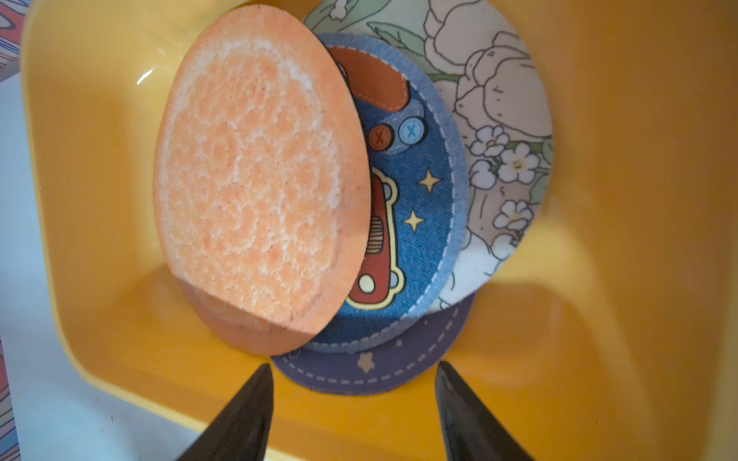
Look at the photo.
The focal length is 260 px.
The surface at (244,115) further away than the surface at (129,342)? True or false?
false
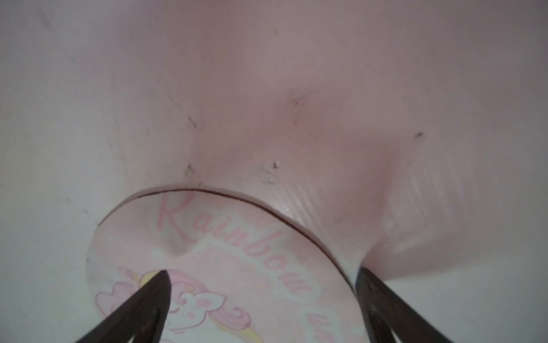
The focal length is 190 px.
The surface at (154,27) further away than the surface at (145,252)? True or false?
false
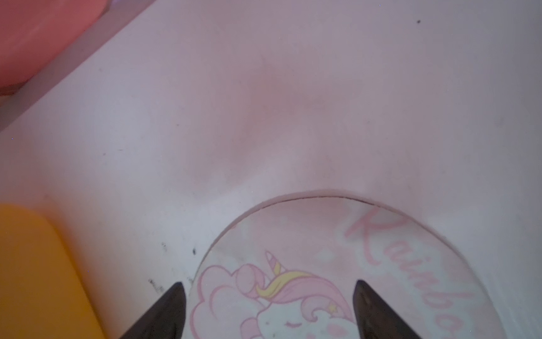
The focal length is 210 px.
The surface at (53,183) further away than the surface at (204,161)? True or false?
true
